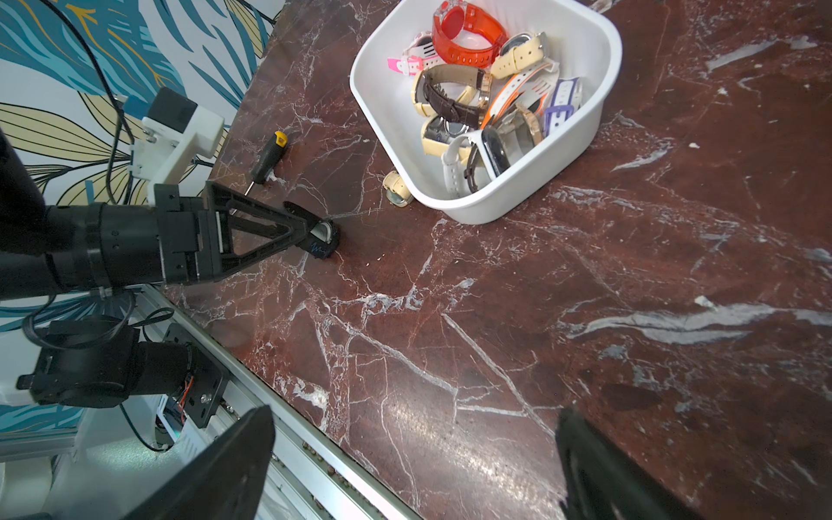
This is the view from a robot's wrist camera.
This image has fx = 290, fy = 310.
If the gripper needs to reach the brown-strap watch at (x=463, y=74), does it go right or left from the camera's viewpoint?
right
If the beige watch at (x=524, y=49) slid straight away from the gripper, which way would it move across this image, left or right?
right
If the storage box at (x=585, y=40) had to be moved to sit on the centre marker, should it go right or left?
left
